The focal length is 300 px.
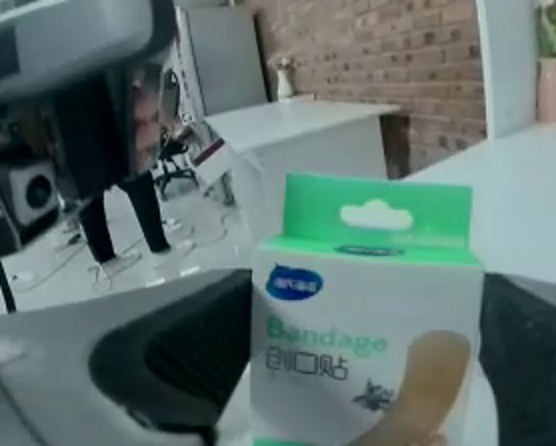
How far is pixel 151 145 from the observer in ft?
0.56

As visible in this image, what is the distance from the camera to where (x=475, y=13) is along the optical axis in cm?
60.5

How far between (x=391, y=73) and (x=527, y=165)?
91.2cm

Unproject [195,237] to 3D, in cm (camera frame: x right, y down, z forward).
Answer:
(-51.5, 9.5, 200.9)

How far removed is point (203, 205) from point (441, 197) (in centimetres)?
242.3

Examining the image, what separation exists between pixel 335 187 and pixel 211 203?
2.39 m

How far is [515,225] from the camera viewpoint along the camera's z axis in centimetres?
25.3

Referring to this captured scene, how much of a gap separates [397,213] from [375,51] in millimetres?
1296

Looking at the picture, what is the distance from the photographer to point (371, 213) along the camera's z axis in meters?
0.09

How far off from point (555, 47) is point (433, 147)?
66.4 cm

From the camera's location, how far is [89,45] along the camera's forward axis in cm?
9.8

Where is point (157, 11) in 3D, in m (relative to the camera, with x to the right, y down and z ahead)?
(-0.052, -0.076, 0.100)

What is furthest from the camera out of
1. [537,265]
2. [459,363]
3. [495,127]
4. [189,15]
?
[189,15]

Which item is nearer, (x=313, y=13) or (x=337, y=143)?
(x=337, y=143)

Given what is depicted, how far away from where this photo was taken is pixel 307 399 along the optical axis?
0.09 meters

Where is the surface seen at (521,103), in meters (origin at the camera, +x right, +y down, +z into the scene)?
(0.482, -0.216, 0.448)

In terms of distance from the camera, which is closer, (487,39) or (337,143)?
(487,39)

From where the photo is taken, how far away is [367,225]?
92 millimetres

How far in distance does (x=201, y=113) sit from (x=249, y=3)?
4.049 ft

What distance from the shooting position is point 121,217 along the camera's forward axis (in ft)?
8.21

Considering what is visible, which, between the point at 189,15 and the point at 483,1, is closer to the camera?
the point at 483,1

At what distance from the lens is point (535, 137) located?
41.5 cm

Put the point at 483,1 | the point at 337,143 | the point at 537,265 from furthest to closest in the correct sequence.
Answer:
the point at 337,143 → the point at 483,1 → the point at 537,265
